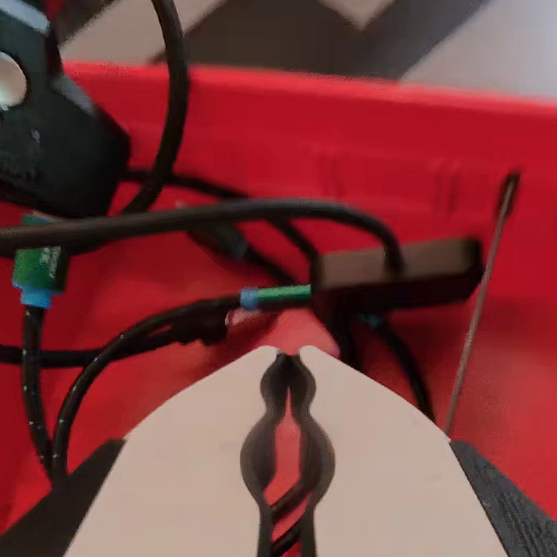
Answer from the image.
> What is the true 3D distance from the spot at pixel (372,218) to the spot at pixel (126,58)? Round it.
Just about 28 centimetres.
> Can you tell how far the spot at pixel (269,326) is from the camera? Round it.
27 centimetres.
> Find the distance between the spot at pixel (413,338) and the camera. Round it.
Close to 25 centimetres.
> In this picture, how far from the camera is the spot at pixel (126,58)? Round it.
It's roughly 40 centimetres from the lens.
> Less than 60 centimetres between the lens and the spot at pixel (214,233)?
Yep
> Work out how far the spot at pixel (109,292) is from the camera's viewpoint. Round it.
It's 31 centimetres away.
